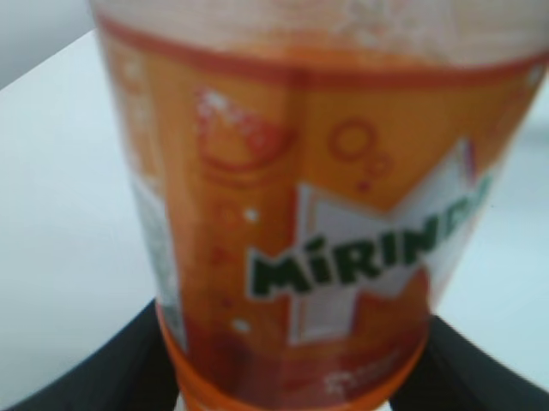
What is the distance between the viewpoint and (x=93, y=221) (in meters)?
0.245

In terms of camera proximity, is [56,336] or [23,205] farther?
[23,205]

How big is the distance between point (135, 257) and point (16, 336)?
6.2cm

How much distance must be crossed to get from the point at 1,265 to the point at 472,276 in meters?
0.245

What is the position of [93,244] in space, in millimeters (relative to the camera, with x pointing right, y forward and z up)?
(-97, 228, -29)

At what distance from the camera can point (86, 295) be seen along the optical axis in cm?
19.7

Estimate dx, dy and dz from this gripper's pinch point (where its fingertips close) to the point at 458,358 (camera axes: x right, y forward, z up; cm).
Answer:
(3.2, -3.9, 0.4)

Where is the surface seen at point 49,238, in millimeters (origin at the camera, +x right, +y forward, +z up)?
(-122, 230, -25)

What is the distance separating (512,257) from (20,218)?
28.3 cm

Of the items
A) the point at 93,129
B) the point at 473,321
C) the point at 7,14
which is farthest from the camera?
the point at 7,14

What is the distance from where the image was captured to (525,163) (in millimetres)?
318

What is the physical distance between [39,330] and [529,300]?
0.769ft

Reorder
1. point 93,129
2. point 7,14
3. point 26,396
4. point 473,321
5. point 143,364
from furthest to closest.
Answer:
1. point 7,14
2. point 93,129
3. point 473,321
4. point 26,396
5. point 143,364

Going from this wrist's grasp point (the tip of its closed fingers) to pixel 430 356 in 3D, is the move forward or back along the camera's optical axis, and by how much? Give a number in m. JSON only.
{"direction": "back", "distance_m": 0.036}

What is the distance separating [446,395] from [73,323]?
0.161 m

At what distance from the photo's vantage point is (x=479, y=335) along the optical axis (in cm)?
19.9

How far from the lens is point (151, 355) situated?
8.6 centimetres

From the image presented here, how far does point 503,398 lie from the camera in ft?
0.223

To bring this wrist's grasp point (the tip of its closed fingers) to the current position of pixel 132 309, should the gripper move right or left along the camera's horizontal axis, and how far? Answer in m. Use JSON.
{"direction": "left", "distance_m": 0.067}

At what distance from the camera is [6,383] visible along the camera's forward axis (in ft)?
0.537

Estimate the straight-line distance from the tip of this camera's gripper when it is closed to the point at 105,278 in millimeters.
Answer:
122

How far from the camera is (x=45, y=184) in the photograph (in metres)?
0.275

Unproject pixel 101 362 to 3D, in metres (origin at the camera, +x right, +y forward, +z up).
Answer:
(-0.033, 0.080, -0.032)

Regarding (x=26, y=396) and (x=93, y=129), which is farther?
(x=93, y=129)

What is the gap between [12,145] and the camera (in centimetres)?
31.6

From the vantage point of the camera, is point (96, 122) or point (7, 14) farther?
point (7, 14)
